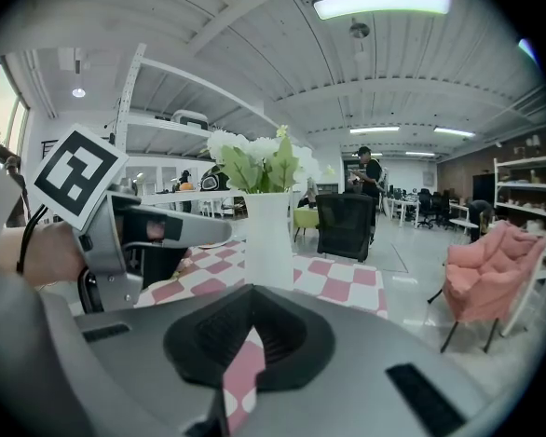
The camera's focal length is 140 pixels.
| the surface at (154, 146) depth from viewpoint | 81.7 centimetres |
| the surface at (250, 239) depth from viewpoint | 22.7 centimetres |
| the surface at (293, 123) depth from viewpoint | 328.8 centimetres |
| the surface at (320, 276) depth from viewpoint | 38.8 centimetres |
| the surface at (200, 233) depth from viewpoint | 13.3 centimetres |
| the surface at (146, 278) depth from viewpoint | 11.8 centimetres |
